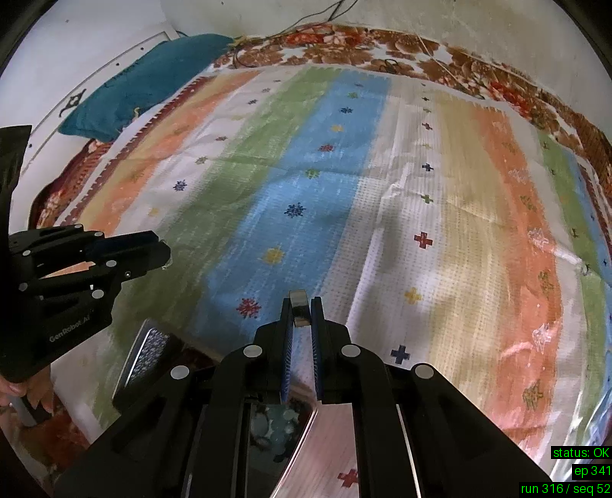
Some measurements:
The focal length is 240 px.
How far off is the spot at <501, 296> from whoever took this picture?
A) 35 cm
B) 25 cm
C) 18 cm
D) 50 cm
C)
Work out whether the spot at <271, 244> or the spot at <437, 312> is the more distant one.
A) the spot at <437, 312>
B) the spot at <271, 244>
B)
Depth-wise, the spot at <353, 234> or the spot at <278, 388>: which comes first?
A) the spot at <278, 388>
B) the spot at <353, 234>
A)
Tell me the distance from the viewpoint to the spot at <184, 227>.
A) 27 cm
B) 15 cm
A)
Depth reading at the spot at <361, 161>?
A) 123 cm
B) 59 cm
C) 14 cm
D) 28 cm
D)
